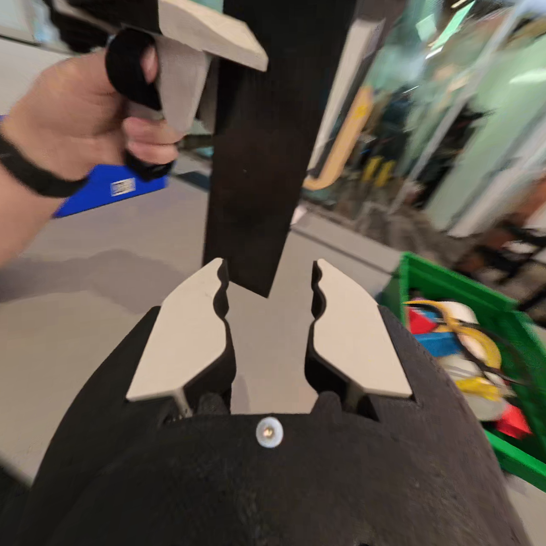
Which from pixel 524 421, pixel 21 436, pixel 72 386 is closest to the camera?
pixel 21 436

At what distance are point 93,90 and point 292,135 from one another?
0.452ft

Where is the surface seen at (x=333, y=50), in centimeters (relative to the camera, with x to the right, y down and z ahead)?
(2.9, -10.9, 11.2)

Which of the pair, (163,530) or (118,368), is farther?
(118,368)

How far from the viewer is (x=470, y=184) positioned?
3.491 meters

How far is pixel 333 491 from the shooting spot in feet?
0.138

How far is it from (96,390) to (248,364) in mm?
249

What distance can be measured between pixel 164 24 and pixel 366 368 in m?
0.179

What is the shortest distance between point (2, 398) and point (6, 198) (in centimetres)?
17.6

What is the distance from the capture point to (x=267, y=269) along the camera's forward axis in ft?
0.613

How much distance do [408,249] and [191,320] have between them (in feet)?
10.443

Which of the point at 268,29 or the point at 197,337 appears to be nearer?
the point at 197,337

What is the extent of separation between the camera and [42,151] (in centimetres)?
18.3

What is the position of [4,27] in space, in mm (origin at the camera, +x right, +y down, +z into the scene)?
(-2173, -1989, 1855)

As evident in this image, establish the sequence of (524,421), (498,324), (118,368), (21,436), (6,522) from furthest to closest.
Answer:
(498,324), (524,421), (21,436), (6,522), (118,368)

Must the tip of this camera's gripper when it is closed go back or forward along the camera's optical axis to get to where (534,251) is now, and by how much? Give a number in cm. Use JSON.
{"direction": "forward", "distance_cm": 129.6}

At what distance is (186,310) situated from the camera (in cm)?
9.0

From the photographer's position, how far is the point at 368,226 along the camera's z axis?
3028 mm

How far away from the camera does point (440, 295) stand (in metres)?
0.470

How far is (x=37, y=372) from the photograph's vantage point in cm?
22.7

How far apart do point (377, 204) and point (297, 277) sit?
420.2 cm

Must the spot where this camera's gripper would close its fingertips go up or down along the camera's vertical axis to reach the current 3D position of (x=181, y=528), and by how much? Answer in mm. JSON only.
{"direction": "down", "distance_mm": 49}

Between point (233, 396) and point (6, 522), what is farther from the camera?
point (233, 396)

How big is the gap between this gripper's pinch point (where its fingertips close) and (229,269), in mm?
66

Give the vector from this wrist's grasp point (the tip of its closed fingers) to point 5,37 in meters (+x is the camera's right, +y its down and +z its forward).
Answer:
(-2.196, -1.929, 1.735)

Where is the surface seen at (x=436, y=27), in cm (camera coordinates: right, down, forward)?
(295.2, -443.2, 414.0)

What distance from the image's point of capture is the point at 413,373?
6.7 cm
